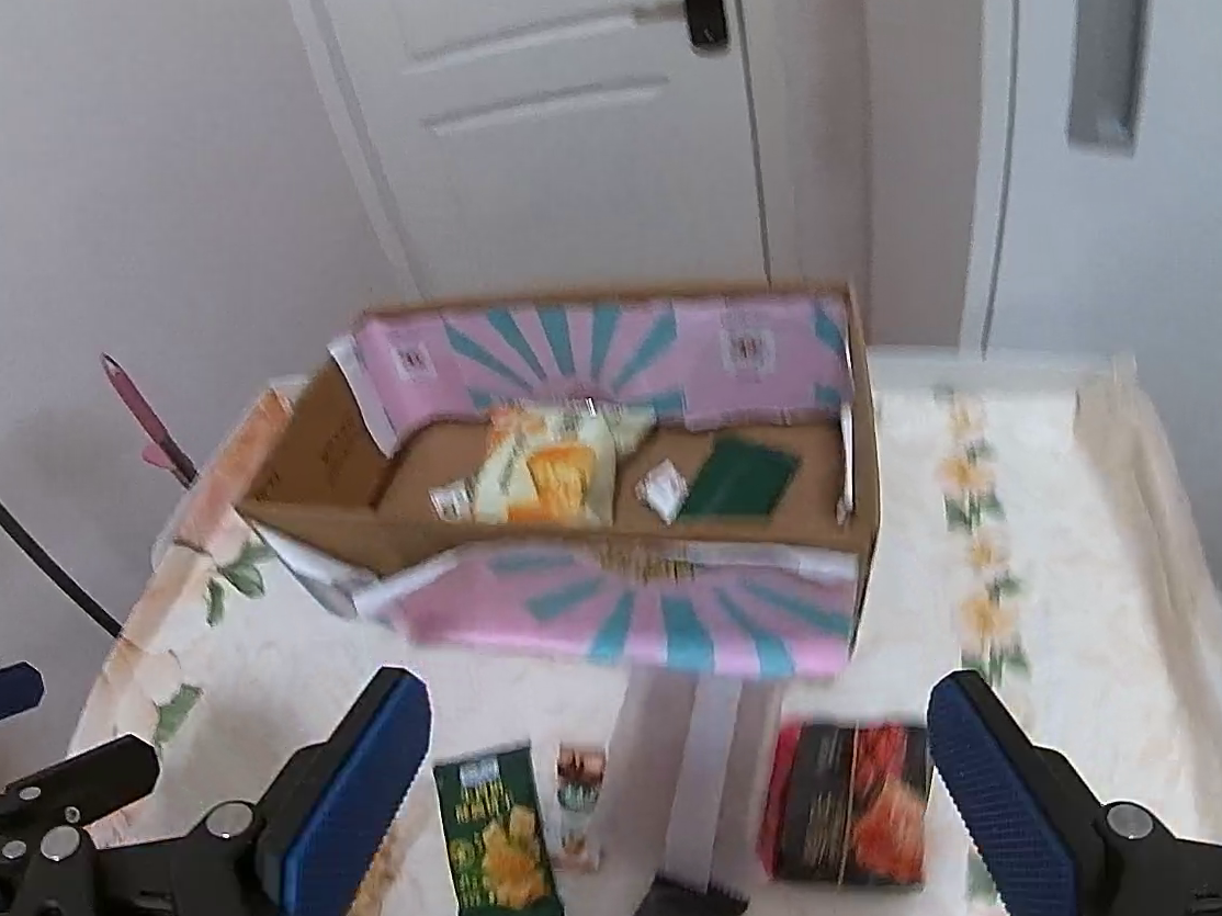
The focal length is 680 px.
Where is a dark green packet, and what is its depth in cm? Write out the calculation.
Pixel: (745, 478)
Endpoints: (698, 470), (776, 504)
Size in pixels = sqrt((776 - 698)^2 + (504 - 470)^2) = 85 px
True size ≈ 4.9 cm
Depth = focal length * true size / size in pixels = 680 * 4.9 / 85 = 39.2 cm
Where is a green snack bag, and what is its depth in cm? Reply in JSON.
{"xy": [498, 840], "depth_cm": 26.3}
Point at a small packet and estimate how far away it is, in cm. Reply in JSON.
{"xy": [580, 791], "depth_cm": 27.6}
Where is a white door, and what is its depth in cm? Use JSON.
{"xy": [542, 23], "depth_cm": 92.1}
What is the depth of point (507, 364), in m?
0.414
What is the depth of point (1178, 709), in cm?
24.9
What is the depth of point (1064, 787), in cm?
7.1
